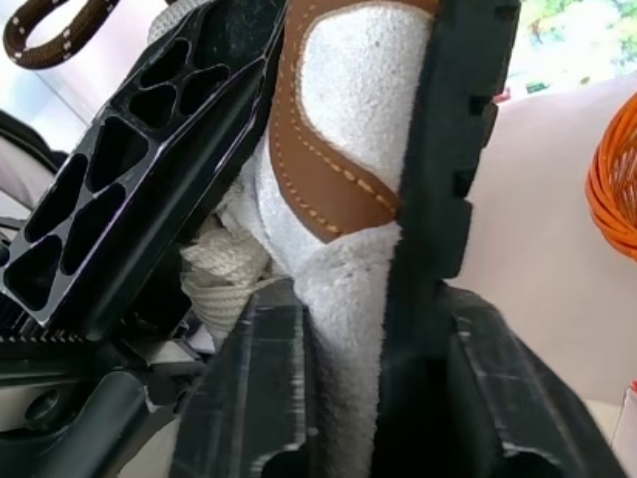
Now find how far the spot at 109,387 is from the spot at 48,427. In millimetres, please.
15 mm
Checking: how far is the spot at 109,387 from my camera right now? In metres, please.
0.100 m
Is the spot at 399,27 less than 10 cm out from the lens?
Yes
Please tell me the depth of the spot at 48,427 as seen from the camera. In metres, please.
0.104 m
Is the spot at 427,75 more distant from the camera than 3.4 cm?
Yes
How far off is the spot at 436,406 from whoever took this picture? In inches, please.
3.1 in
